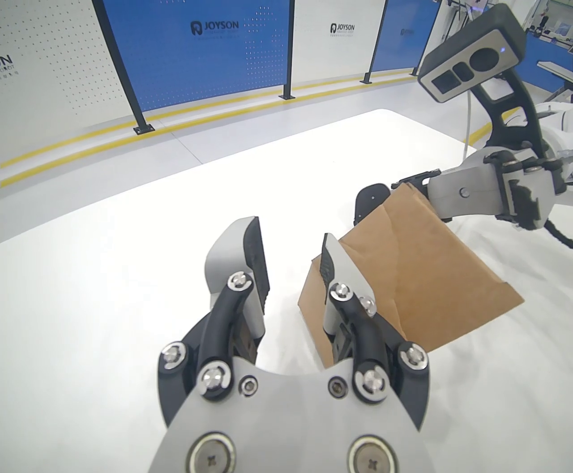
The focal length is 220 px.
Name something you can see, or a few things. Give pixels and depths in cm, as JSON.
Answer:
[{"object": "carton", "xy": [425, 277], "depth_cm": 10.5}]

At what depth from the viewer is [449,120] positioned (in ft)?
7.785

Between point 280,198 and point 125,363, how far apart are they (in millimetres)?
269

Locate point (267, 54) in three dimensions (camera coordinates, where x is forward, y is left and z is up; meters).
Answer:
(1.944, 0.239, 1.717)

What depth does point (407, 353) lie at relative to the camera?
0.221 feet

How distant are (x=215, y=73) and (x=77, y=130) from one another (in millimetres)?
1173

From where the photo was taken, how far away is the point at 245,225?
112 mm

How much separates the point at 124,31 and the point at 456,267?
215.7 centimetres

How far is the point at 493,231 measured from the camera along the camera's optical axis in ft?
1.050

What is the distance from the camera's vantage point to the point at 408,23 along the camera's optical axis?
2.692m

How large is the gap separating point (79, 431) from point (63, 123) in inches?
84.64

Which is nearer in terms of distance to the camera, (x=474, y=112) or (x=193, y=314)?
(x=193, y=314)

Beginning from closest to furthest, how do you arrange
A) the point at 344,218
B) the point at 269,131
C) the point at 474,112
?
the point at 344,218, the point at 269,131, the point at 474,112

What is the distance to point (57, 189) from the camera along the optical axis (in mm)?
1238

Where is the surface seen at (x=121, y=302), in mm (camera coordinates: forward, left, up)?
(218, 179, -68)

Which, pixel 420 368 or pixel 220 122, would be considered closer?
pixel 420 368

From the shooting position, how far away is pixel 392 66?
121.62 inches

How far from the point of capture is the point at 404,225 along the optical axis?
0.382 feet
